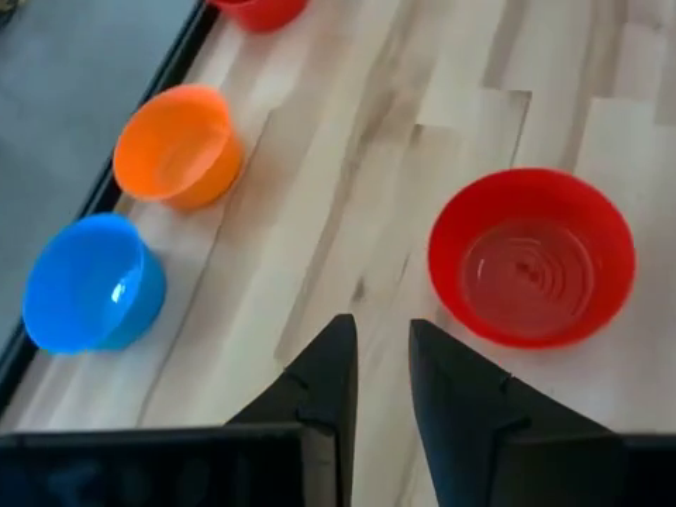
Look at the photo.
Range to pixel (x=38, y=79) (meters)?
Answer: Around 2.211 m.
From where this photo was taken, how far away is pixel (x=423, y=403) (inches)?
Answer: Around 3.6 in.
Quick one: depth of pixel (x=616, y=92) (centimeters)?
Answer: Around 34.5 cm.
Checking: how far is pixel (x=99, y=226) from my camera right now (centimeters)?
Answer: Around 39.9 cm.
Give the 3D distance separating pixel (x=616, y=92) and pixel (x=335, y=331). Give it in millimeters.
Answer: Around 357 mm.
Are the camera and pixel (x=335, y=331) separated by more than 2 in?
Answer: Yes.
